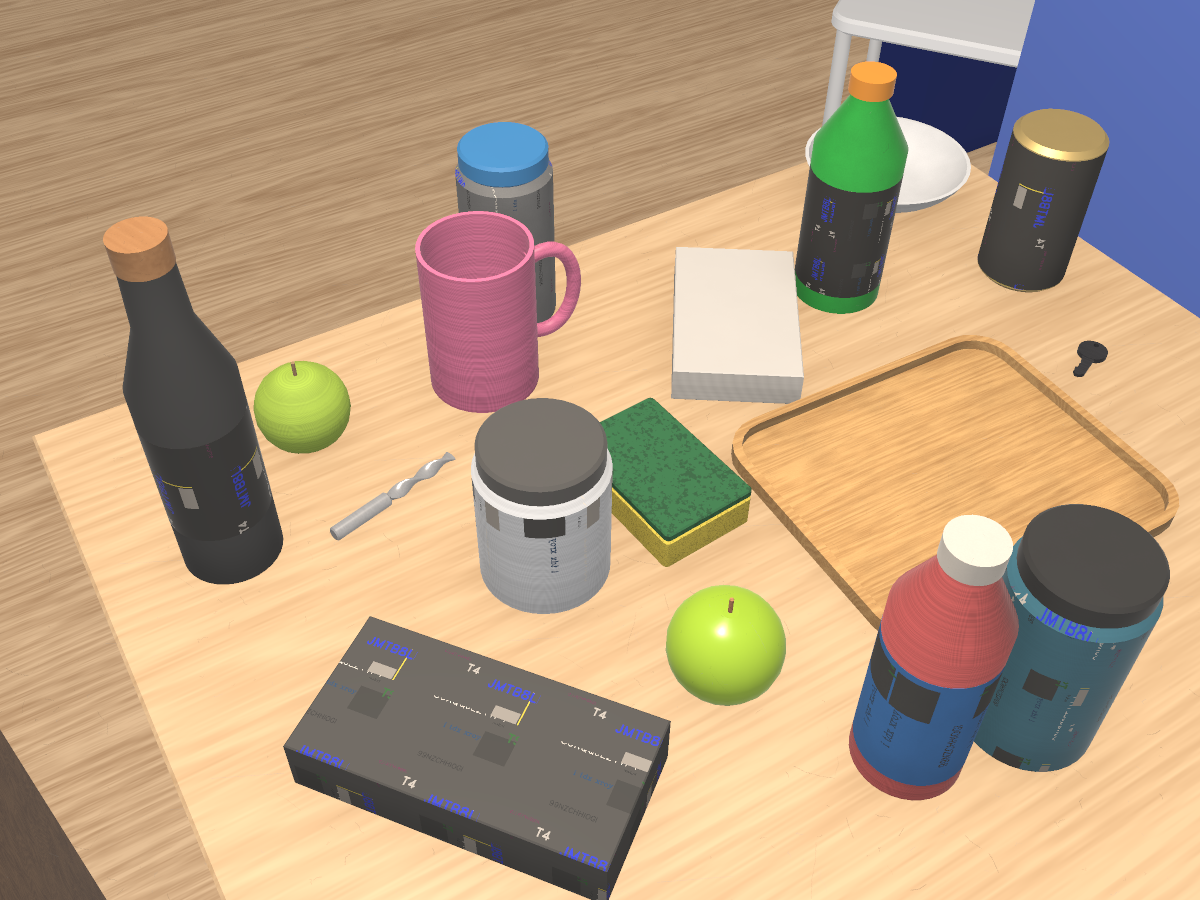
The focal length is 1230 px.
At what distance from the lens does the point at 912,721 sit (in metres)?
0.593

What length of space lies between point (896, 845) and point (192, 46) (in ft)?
9.612

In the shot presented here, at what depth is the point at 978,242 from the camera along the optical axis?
3.226 ft

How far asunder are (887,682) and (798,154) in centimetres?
227.6

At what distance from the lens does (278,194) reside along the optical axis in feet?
8.502

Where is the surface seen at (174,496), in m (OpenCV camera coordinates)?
(-0.236, 0.026, 0.684)

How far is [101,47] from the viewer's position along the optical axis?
9.943ft

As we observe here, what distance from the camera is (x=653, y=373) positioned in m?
0.871

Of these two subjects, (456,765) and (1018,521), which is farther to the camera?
(1018,521)

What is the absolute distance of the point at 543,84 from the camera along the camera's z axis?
2921 millimetres

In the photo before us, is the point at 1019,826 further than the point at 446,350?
No

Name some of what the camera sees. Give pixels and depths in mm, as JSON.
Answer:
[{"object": "tray", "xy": [935, 462], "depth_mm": 807}, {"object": "bottle", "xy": [936, 663], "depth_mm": 557}]

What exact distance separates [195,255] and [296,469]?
179.0cm

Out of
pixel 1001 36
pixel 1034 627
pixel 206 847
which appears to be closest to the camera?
pixel 1034 627

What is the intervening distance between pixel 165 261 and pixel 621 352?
0.368m

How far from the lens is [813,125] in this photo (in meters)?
2.801

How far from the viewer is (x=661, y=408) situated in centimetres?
80.1

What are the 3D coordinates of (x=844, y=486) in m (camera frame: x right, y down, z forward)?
(0.157, 0.023, 0.791)
